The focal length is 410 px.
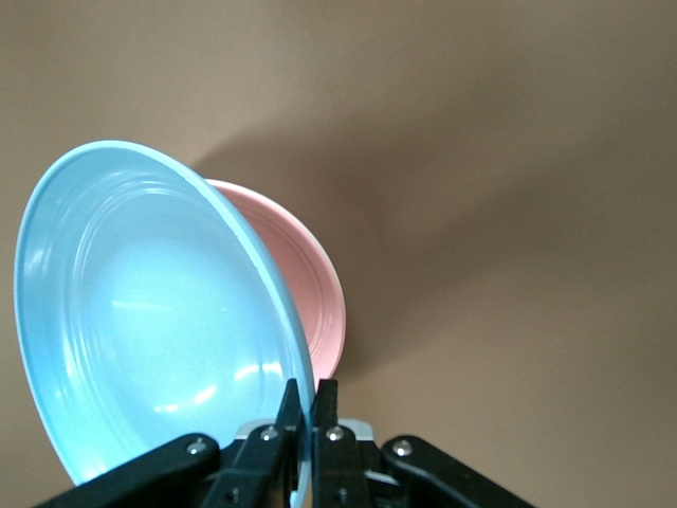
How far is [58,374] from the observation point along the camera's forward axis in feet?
0.599

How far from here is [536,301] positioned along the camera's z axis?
30.3 cm

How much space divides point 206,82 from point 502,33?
0.192 m

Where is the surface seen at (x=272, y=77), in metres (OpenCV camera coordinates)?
(-0.045, -0.117, 0.269)

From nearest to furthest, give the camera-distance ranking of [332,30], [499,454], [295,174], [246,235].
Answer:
[246,235] → [332,30] → [295,174] → [499,454]

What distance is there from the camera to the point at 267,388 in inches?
6.61

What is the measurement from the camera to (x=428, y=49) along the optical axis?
10.06 inches

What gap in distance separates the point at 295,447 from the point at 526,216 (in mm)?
229

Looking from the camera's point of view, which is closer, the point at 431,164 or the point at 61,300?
the point at 61,300

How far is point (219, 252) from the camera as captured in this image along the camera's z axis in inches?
6.17

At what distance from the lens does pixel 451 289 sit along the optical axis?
30.5cm

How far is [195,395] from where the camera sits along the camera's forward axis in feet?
0.586

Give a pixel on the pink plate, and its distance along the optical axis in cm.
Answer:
(302,287), 30.3 cm

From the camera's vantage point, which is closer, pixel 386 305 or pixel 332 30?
pixel 332 30

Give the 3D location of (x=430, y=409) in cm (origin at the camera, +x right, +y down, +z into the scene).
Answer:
(7.4, 12.8, 34.1)

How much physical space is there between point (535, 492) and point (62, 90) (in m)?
0.496

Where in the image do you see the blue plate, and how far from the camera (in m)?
(148, 319), 0.176 m

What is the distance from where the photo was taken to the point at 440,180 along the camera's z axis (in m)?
0.281

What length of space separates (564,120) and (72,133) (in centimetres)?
33.9
